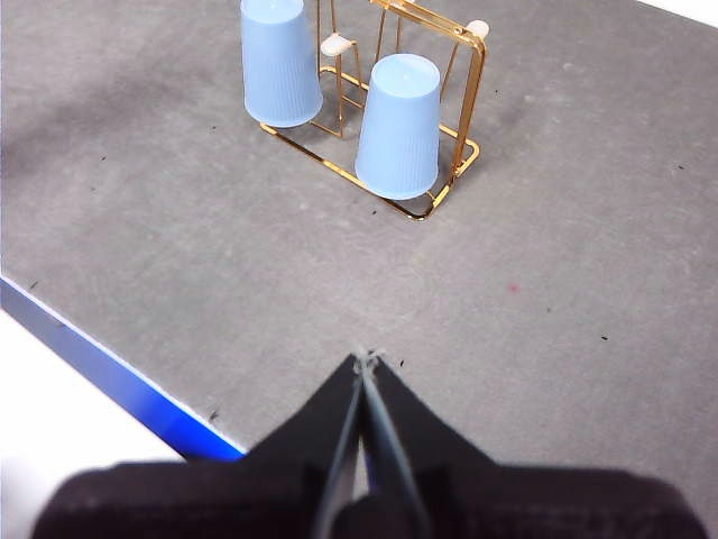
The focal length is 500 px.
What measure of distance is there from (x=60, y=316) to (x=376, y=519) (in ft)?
1.50

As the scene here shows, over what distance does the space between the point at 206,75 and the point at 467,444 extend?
62.5 cm

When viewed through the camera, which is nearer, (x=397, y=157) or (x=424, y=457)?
(x=424, y=457)

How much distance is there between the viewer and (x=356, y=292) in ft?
1.56

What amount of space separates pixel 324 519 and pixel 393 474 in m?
0.01

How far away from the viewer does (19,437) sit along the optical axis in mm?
399

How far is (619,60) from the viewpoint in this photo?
2.120 feet

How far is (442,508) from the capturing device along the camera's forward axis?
60mm

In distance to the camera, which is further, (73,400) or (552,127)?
(552,127)

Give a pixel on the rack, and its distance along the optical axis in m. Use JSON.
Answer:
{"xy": [458, 166], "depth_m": 0.520}

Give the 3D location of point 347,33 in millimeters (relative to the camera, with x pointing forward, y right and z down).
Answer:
(663, -27, -306)

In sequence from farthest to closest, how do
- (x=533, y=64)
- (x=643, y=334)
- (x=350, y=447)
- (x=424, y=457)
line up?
1. (x=533, y=64)
2. (x=643, y=334)
3. (x=350, y=447)
4. (x=424, y=457)

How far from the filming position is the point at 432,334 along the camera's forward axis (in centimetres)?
45.6

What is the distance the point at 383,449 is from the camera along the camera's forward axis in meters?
0.10

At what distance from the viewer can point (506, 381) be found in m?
0.44

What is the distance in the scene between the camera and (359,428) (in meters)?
0.12

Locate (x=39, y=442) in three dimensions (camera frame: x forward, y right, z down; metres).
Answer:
(0.398, -0.258, 0.138)

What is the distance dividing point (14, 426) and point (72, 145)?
0.30 meters
